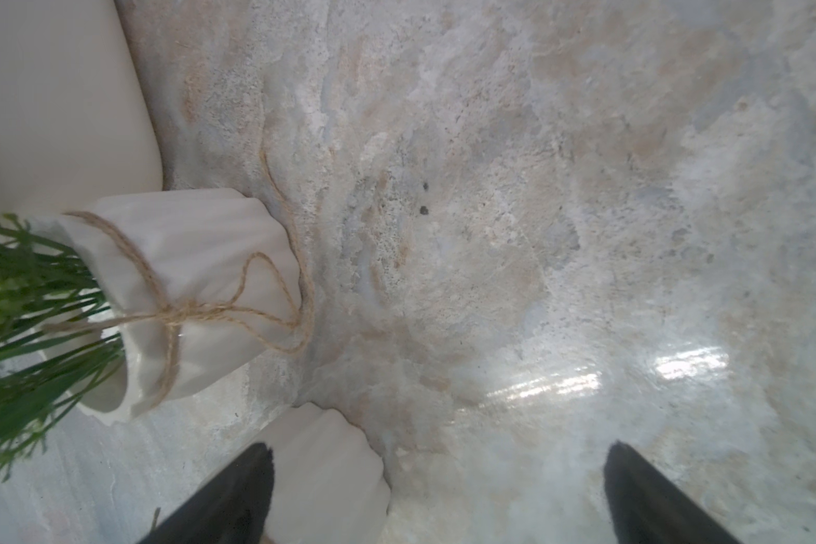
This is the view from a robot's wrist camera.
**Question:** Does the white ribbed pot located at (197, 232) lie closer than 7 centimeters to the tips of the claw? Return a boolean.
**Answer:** false

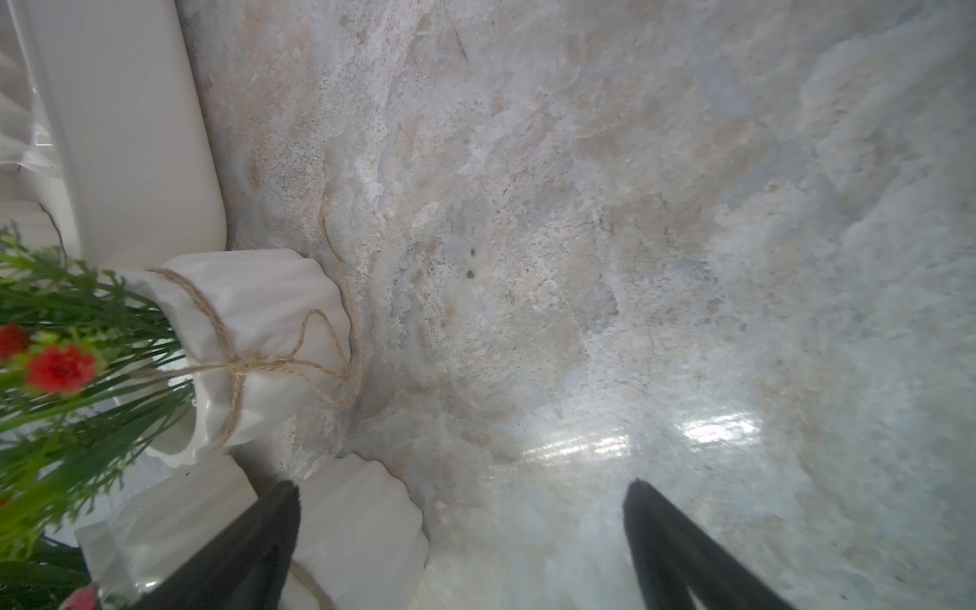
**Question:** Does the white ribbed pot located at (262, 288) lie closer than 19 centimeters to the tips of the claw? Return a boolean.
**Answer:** true

